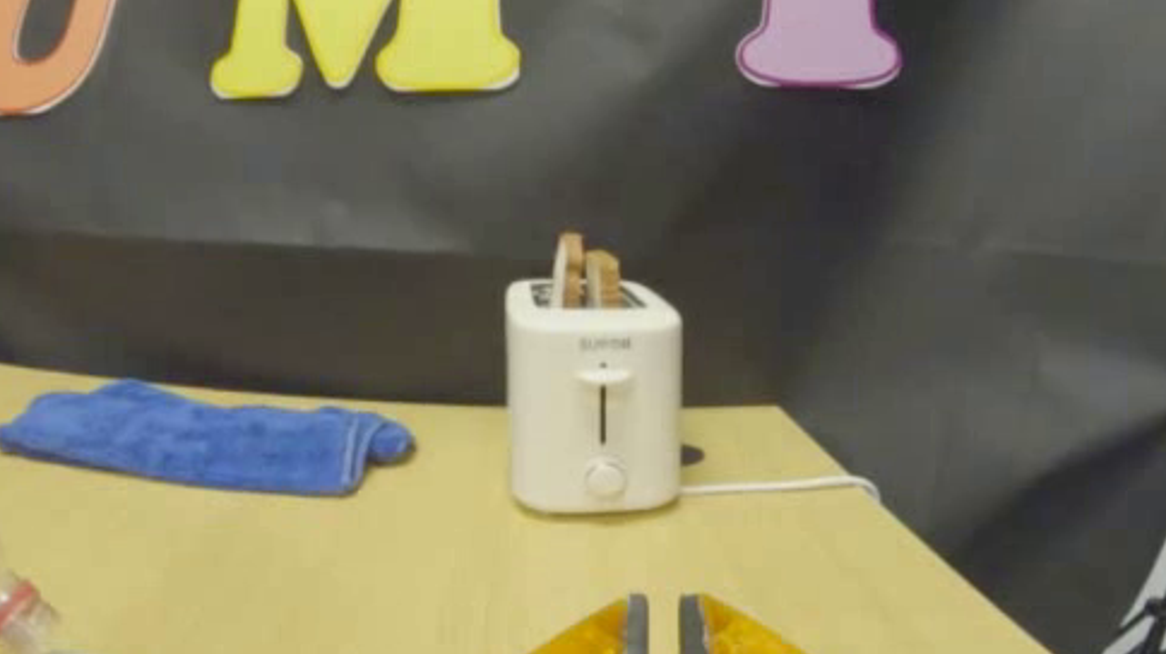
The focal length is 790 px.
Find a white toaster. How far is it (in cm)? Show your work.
Position in the image: (597, 357)
Endpoints: (508, 396), (681, 396)
Size in the image = 681 - 508 = 173 px
Real size ~ 12.0 cm
Distance from the camera = focal length * real size / size in the image = 790 * 12.0 / 173 = 54.8 cm
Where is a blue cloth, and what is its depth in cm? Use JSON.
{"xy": [138, 429], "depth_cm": 56.4}
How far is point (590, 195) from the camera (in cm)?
72.8
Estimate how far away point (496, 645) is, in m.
0.37
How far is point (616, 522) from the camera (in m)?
0.54
